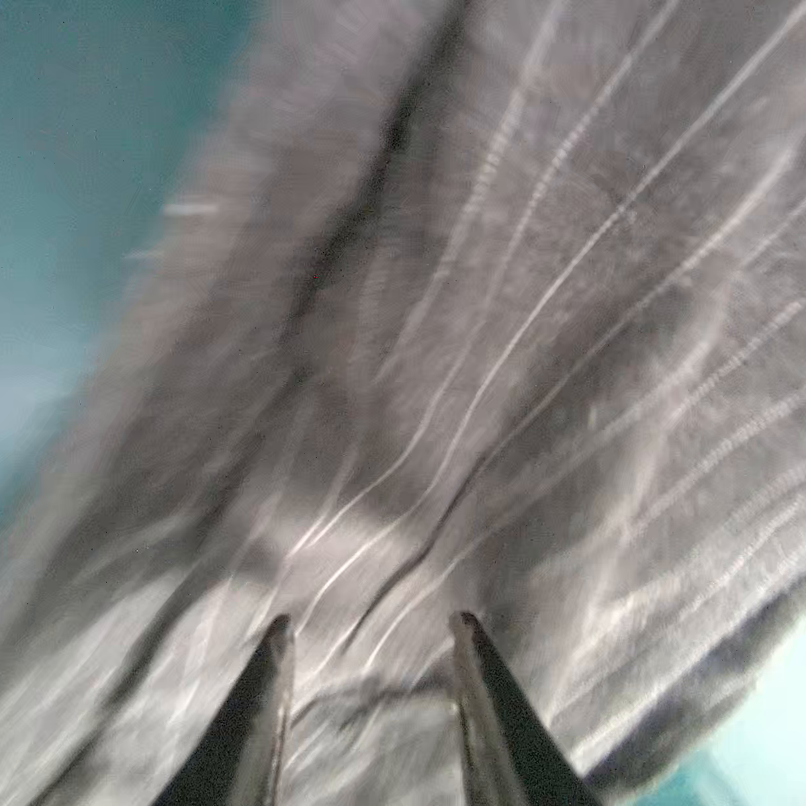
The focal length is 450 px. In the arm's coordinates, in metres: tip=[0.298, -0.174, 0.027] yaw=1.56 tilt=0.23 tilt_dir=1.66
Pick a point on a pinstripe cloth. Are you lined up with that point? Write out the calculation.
Pinstripe cloth: pixel (672, 233)
Spot straight below the gripper: (351, 586)
Offset right in the picture ≈ 0.056 m
Offset up in the picture ≈ 0.078 m
Picture right, in the arm's axes = (cos(yaw), sin(yaw)) = (cos(1.56), sin(1.56)) = (0.011, 1.000)
Picture up, in the arm's axes = (-sin(yaw), cos(yaw)) = (-1.000, 0.011)
Move = offset right × picture right + offset up × picture up = 0.056 × (0.011, 1.000) + 0.078 × (-1.000, 0.011) = (-0.077, 0.057) m
New position = tip + move = (0.298, -0.174) + (-0.077, 0.057) = (0.221, -0.117) m
Distance to move = √((-0.077)² + 0.057²) = 0.096 m
Lined up (within 0.02 m)? 0.096 ≥ 0.02, so no
